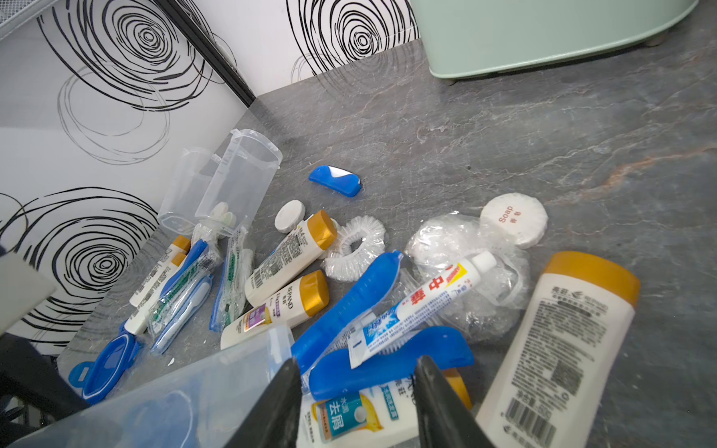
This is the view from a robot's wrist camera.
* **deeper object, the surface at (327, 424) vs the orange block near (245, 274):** orange block not found
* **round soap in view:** yes
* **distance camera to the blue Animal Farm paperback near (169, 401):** no blue Animal Farm paperback visible
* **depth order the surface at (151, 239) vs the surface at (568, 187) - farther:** the surface at (151, 239)
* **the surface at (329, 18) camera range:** 539 mm
